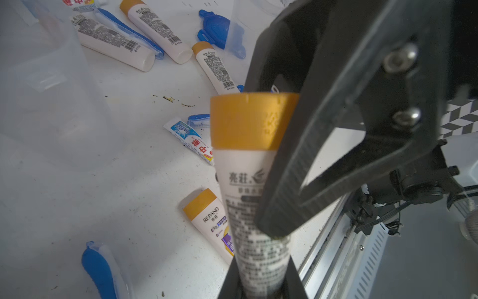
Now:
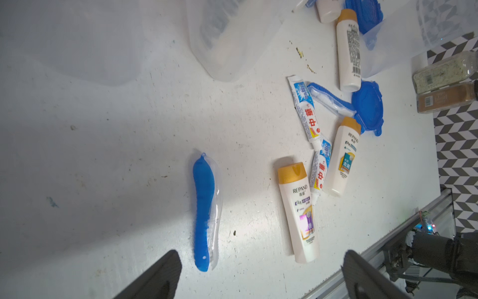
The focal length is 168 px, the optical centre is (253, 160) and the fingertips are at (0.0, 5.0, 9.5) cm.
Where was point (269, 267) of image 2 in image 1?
out of view
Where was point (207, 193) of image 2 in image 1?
[106, 278]
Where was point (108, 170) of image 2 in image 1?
out of view
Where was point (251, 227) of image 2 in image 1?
[181, 277]
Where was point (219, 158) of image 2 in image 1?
[115, 234]
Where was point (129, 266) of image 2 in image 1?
out of view
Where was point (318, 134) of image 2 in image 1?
[212, 156]
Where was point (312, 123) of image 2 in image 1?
[203, 150]
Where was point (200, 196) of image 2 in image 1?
[100, 284]
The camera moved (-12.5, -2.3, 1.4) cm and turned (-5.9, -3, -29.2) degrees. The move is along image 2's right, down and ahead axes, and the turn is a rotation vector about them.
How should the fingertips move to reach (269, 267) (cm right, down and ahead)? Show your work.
Same point in image 1: out of view, so can't triangulate
Estimated depth ~ 21.3 cm
Right of the camera ~ 1.9 cm
Down from the camera ~ 12.7 cm
Offset = (right, down, depth) - fingertips = (1.9, 12.7, 21.3) - (0.0, 5.0, 9.5) = (1.9, 7.7, 11.8) cm
Between the fingers? no
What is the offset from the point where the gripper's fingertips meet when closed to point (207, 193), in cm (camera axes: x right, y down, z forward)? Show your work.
Same point in image 1: (106, 278)
Lens distortion: small
Corrected for the turn = (106, 278) rotated by (5.9, 3, 29.2) degrees = (95, 175)
Shift in x = 95 - 207 = -112 px
Pixels from centre = 95 - 253 = -158 px
Depth = (focal length * move right - pixels from centre * move ahead) / shift = (168 * (-12.5) - (-158) * 1.4) / (-112) = (-2100 - (-221.2)) / (-112) = -1878.8 / (-112) = 16.8 cm
Right of the camera ~ -4.6 cm
Down from the camera ~ 3.1 cm
Offset = (right, down, depth) - fingertips = (-4.6, 3.1, 16.8) - (0.0, 5.0, 9.5) = (-4.6, -1.9, 7.3) cm
Between the fingers? no
